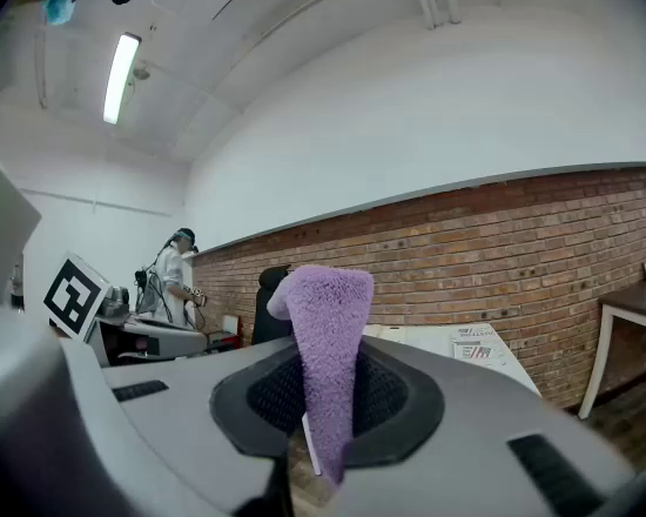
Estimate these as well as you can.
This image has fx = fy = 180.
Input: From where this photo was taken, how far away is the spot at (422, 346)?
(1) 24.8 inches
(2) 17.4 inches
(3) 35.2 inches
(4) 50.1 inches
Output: 1
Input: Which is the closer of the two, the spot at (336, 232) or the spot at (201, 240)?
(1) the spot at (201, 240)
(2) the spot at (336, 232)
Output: 2
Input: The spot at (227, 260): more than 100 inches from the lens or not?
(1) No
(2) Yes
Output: 1
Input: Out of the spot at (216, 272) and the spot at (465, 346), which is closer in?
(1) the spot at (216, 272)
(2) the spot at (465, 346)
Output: 2
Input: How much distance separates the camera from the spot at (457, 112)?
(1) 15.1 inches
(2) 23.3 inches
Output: 2
